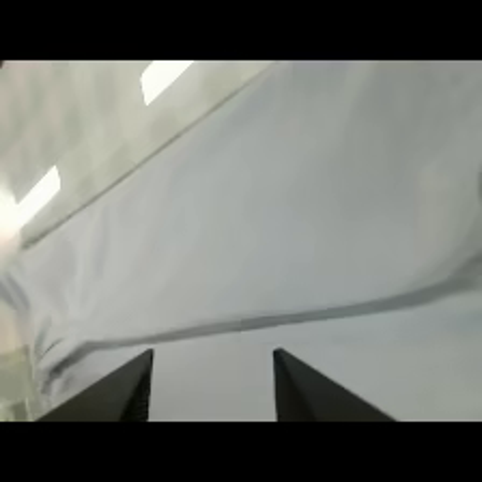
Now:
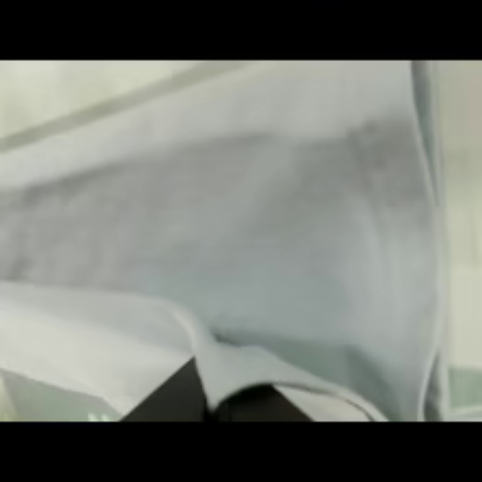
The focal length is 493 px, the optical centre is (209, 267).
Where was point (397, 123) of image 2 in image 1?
out of view
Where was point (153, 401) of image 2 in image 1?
on the gripper
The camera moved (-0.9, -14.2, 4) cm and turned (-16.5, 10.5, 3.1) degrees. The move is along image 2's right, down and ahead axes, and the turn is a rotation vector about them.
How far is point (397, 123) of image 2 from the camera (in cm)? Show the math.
In image 1: out of view, so can't triangulate
Depth by eye ≈ 18.7 cm
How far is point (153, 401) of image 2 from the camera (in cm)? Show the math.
In image 1: it moves with the camera, so can't triangulate
Depth by eye ≈ 14.2 cm
